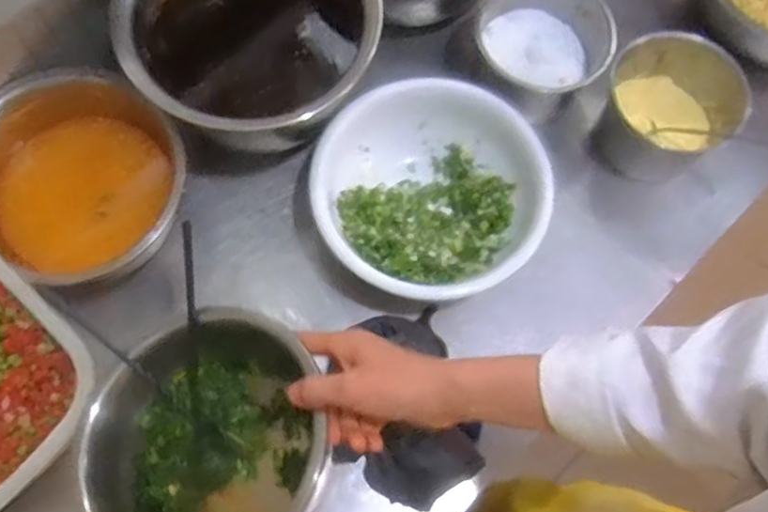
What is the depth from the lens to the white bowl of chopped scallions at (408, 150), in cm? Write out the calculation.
Opposite edges: (307, 190), (554, 190)
Physical size parallel to the image plane ≈ 26.6 cm
Size in pixels = 554 − 307 = 247 px
Focal length ≈ 670 px
Depth = focal length × physical size ÷ size in pixels = 670 × 26.6 ÷ 247 = 72.2 cm
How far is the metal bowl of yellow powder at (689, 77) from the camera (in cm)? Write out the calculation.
Opposite edges: (605, 108), (751, 108)
Physical size parallel to the image plane ≈ 16.5 cm
Size in pixels = 751 − 605 = 146 px
Depth = focal length × physical size ÷ size in pixels = 670 × 16.5 ÷ 146 = 75.7 cm
